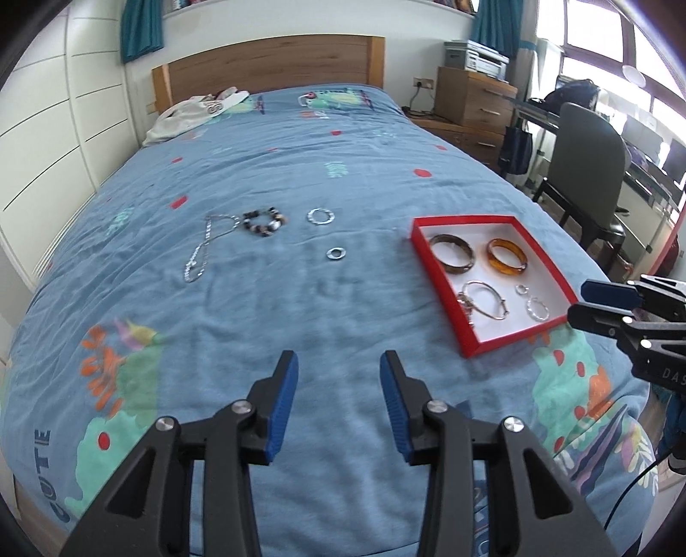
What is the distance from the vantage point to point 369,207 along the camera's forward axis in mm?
434

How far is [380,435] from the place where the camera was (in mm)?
207

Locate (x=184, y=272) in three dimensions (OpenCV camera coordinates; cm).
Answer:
(-22.1, -2.3, 32.7)

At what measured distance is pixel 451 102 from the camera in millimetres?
1397

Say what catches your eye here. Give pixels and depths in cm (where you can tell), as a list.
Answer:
- small silver ring (335, 253)
- loose silver hoop (320, 215)
- wooden headboard (274, 61)
- silver chain (206, 246)
- dark beaded bracelet (263, 223)
- shallow red tray (420, 226): 36.8 cm

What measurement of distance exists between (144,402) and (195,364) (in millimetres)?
81

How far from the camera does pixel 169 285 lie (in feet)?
1.023

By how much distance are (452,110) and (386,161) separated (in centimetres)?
143.0

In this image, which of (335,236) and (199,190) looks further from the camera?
(199,190)

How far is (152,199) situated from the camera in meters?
0.487

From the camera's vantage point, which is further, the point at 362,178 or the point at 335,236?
the point at 362,178

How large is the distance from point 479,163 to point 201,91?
1.699 metres

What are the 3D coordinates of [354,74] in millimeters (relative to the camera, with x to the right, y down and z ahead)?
(98, -1429, 1326)

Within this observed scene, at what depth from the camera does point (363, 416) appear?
0.219 meters

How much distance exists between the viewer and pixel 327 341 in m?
0.268

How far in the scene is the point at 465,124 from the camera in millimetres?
1386

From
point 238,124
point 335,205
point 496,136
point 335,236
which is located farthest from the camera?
point 496,136

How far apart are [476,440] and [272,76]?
1.895 meters
